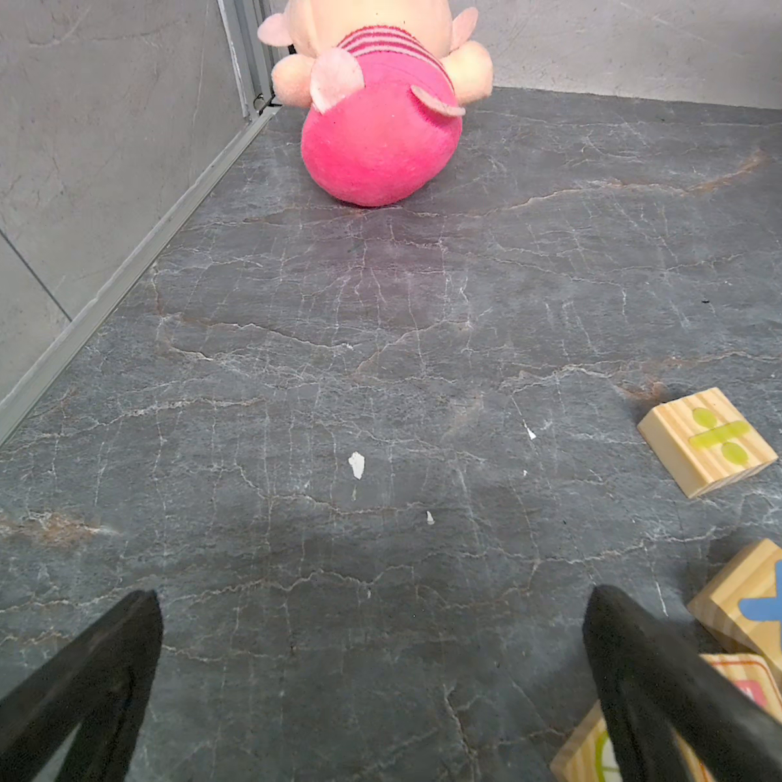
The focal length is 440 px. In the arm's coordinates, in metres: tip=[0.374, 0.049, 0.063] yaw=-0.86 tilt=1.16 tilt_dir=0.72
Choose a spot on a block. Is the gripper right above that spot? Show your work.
Block: pixel (709, 449)
Spot straight below the gripper: (379, 663)
Offset right in the image ≈ 0.119 m
Offset up in the image ≈ 0.057 m
Image right, in the arm's axes = (cos(yaw), sin(yaw)) = (cos(-0.86), sin(-0.86)) = (0.652, -0.758)
Image up, in the arm's axes = (-sin(yaw), cos(yaw)) = (0.758, 0.652)
Move = offset right · image right + offset up · image up = 0.119 · (0.652, -0.758) + 0.057 · (0.758, 0.652) = (0.121, -0.053) m
Goal = tip + move = (0.374, 0.049) + (0.121, -0.053) = (0.495, -0.004) m
Length of the move = √(0.121² + (-0.053)²) = 0.132 m
Lined up (within 0.02 m)? 0.132 ≥ 0.02, so no
